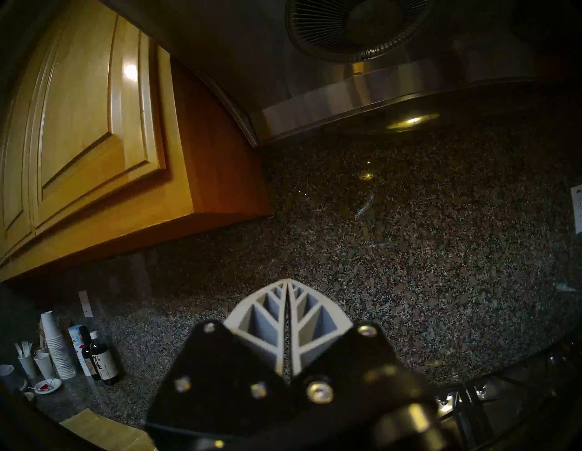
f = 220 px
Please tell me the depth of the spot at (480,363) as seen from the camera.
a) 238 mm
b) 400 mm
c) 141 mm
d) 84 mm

b)

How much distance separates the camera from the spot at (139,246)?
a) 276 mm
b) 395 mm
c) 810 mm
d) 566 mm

d)

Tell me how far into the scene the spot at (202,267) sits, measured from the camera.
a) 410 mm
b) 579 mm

b)

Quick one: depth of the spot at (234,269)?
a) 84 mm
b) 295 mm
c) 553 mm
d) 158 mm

c)

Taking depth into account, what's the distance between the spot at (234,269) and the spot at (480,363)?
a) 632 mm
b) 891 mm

a)

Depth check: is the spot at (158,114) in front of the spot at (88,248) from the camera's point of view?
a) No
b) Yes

b)

